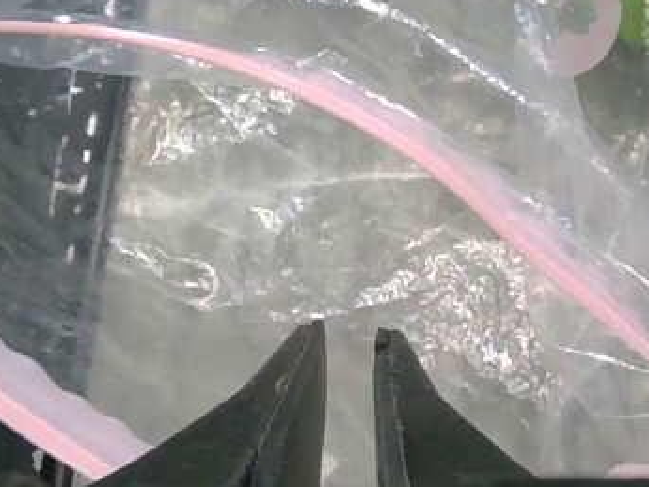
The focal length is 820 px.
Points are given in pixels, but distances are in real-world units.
I want to know how far the spot at pixel column 222, row 140 is from the spot at pixel column 117, row 217.
Answer: About 1.6 inches
How much distance separates the camera from the spot at pixel column 506, row 78?
Answer: About 7.9 inches
Is the separation between the spot at pixel column 426, row 62 and the camera under 18 inches? Yes or no?
Answer: Yes
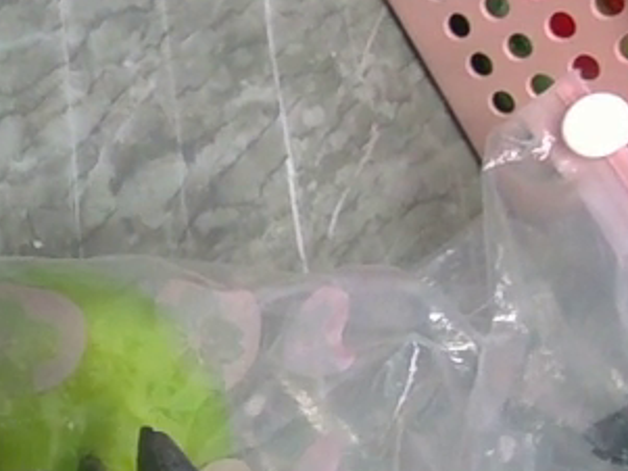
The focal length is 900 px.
I want to know how far the spot at pixel column 13, row 226 is from the spot at pixel column 282, row 276.
Answer: About 3.5 inches
How much distance separates the camera from the spot at pixel column 282, row 276?
Answer: About 11.3 inches
Is the separation between the spot at pixel column 13, row 226 and the camera under 12 inches? Yes or no?
Answer: Yes
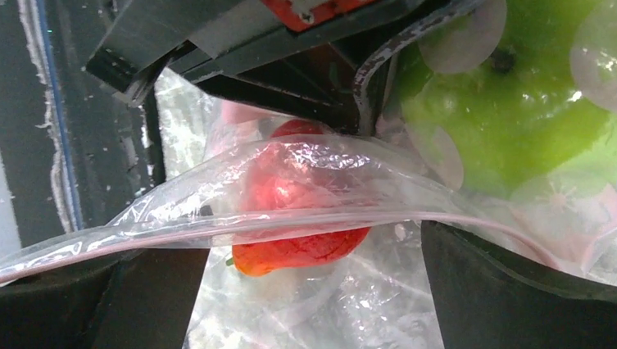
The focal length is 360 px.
I want to know how far the spot at pixel column 154, row 125 is from the spot at pixel column 176, row 59.
Answer: About 4.5 inches
How much distance separates the camera from the spot at pixel column 502, row 248?
Answer: About 3.8 inches
Is the separation between the spot at pixel column 71, row 116 and the camera under 7 inches? Yes or no?
Answer: No
